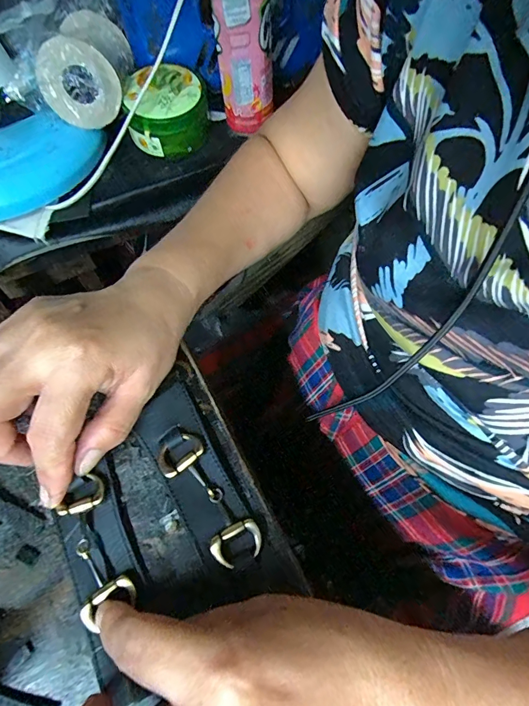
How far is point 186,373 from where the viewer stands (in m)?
0.245

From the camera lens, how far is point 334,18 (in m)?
0.235

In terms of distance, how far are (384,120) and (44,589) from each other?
0.306m

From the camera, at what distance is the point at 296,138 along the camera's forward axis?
30.6 cm

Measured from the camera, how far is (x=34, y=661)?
179mm

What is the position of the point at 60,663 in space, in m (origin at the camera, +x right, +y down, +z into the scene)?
(-0.095, 0.144, 0.179)

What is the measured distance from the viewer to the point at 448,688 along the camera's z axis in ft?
0.468

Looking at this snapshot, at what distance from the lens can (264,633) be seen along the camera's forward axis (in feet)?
0.461

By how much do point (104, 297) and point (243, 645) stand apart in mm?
179

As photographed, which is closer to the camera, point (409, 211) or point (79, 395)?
point (79, 395)

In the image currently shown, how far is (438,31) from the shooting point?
0.593ft

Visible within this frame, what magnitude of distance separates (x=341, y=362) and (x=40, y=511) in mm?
224

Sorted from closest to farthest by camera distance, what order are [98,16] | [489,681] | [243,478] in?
[489,681], [243,478], [98,16]

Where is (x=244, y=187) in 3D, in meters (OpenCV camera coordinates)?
(-0.016, -0.133, 0.310)

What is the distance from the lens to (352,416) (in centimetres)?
32.2

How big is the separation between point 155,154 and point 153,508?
1.468 ft

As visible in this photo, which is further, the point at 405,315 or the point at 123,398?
the point at 405,315

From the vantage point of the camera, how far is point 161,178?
488 millimetres

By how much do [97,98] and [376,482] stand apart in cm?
49.5

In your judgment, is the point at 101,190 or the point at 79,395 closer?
the point at 79,395

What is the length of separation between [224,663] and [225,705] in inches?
0.41

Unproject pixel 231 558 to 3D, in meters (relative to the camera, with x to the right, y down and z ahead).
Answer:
(-0.016, 0.102, 0.191)

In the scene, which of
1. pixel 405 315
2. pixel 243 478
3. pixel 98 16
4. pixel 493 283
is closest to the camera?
pixel 493 283
